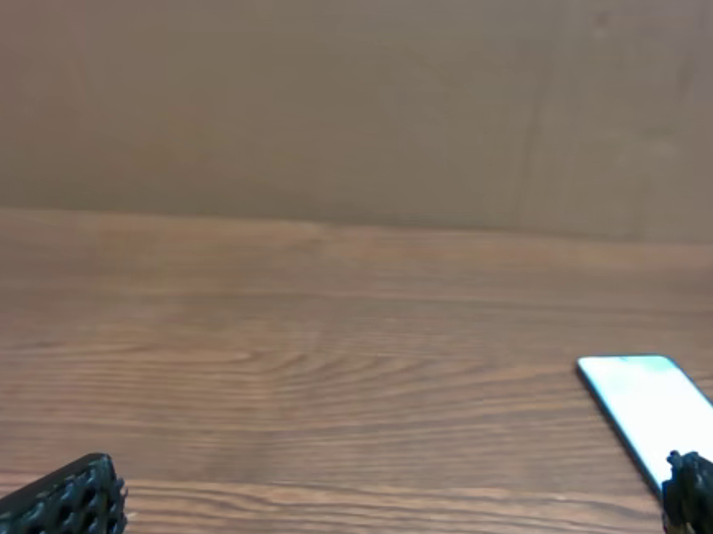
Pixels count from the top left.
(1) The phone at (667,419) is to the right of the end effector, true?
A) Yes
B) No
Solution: A) Yes
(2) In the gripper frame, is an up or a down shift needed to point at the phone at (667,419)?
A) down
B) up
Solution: A) down
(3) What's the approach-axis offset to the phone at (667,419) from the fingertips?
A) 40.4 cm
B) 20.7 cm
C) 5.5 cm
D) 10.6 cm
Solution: B) 20.7 cm
